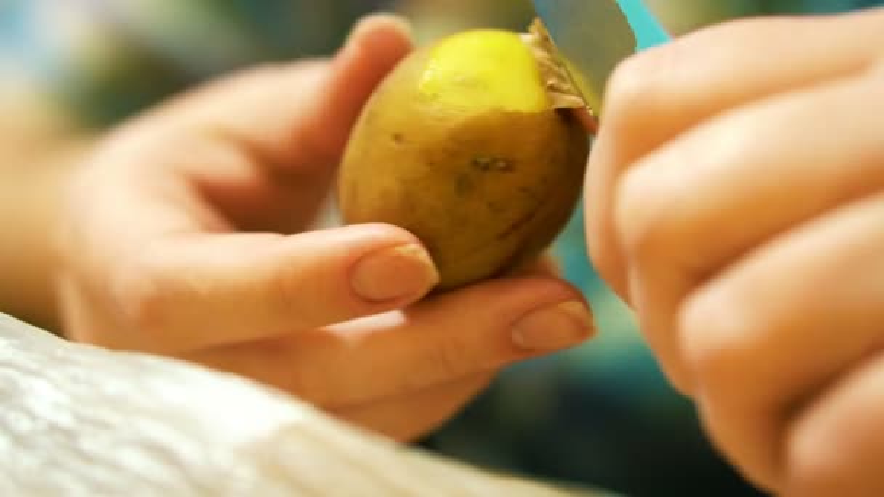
Q: I want to know how far the potato seen at (467,154) is from the camera.
Options: 28.2 cm | 55.7 cm | 110.1 cm
A: 28.2 cm
Q: Let's figure out how wide the potato seen at (467,154) is.
Options: 5.3 cm | 11.2 cm
A: 5.3 cm
